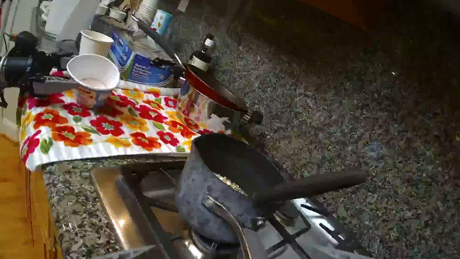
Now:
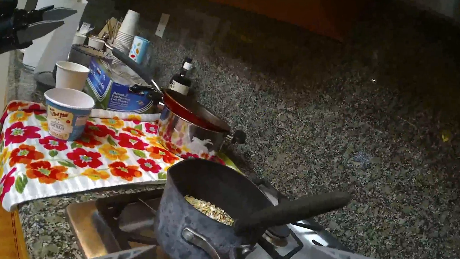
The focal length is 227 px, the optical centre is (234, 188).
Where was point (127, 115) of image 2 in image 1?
[147, 88]
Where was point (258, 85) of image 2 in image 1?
[278, 67]
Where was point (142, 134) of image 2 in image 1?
[162, 107]
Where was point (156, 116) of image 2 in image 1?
[176, 91]
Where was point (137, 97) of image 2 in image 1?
[158, 70]
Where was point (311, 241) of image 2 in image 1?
[318, 224]
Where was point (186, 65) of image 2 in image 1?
[208, 41]
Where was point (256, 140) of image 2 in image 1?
[272, 123]
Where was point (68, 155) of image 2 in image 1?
[92, 122]
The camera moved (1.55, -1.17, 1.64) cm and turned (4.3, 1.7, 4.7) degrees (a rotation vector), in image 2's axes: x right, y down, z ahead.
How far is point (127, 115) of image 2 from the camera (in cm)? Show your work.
In image 1: (147, 88)
Lens distortion: small
With the camera's turn undone = (147, 88) rotated by (-4.3, -1.7, -4.7) degrees = (135, 114)
Shift in x = 135 - 127 = 8 px, too small to triangulate
Depth: about 63.8 cm
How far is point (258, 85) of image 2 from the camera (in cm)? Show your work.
In image 1: (278, 67)
Lens distortion: small
With the camera's turn undone = (278, 67) rotated by (-4.3, -1.7, -4.7) degrees = (261, 86)
Shift in x = 261 - 258 = 3 px, too small to triangulate
Depth: about 72.7 cm
